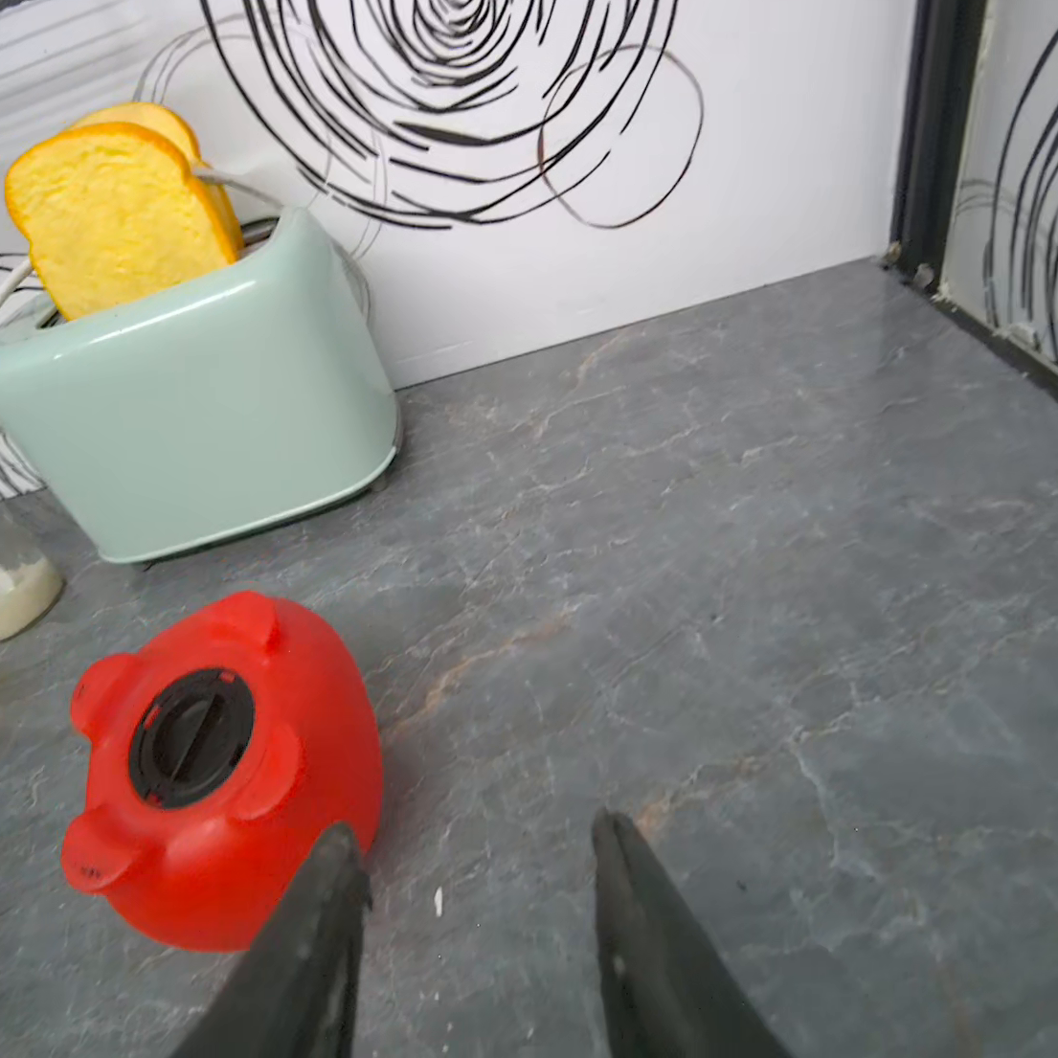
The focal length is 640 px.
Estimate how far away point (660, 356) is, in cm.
47.6
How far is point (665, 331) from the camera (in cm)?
50.1
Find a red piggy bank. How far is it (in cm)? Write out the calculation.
Pixel: (230, 729)
Edge pixels: (89, 762), (382, 782)
Apparent size = √((382 − 89)² + (782 − 762)²) = 294 px
True size ≈ 9.9 cm
Distance = focal length × true size / apparent size = 640 × 9.9 / 294 = 21.6 cm
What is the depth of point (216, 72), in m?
0.467
